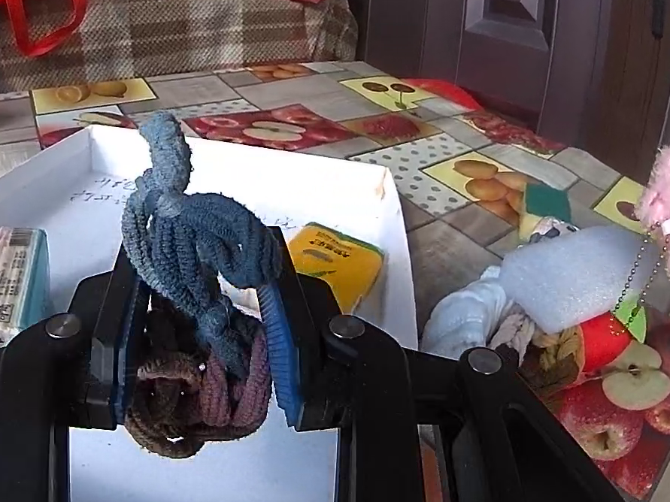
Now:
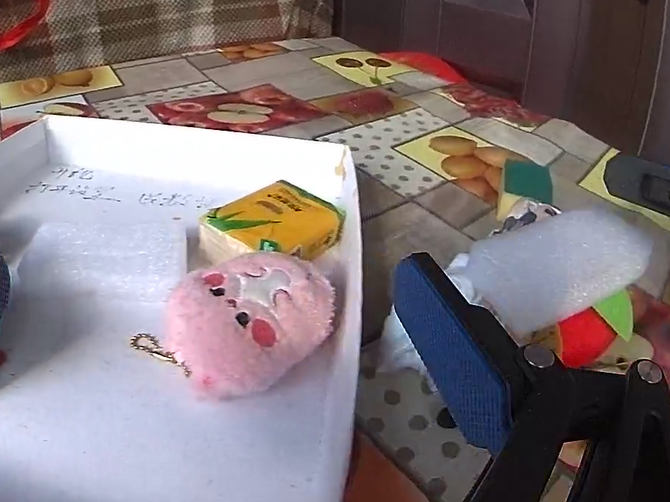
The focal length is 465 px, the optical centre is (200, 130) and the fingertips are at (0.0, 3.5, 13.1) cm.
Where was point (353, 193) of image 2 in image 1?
[397, 210]
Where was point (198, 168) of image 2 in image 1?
[246, 184]
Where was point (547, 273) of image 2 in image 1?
[572, 279]
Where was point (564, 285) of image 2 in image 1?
[587, 289]
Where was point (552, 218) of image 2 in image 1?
[573, 234]
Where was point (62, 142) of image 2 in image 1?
[105, 152]
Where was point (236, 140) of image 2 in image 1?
[281, 158]
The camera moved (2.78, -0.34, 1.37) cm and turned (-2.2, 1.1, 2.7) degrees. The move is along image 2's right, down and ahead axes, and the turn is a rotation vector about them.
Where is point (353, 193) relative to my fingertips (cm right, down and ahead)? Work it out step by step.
In image 1: (397, 210)
Lens distortion: too large to triangulate
Depth ~ 25.3 cm
Right of the camera ~ 8.7 cm
Down from the camera ~ 3.6 cm
Offset = (right, down, depth) - fingertips = (8.7, 3.6, 25.3) - (0.0, 3.5, 13.1) = (8.7, 0.1, 12.2) cm
If I closed now, would that point be between the fingertips? no
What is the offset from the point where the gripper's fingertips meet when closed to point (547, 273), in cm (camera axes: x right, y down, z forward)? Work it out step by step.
In image 1: (572, 279)
Lens distortion: too large to triangulate
Depth ~ 13.9 cm
Right of the camera ~ 13.7 cm
Down from the camera ~ 5.6 cm
Offset = (right, down, depth) - fingertips = (13.7, 5.6, 13.9) - (0.0, 3.5, 13.1) = (13.7, 2.1, 0.8) cm
If I closed now, would that point be between the fingertips? no
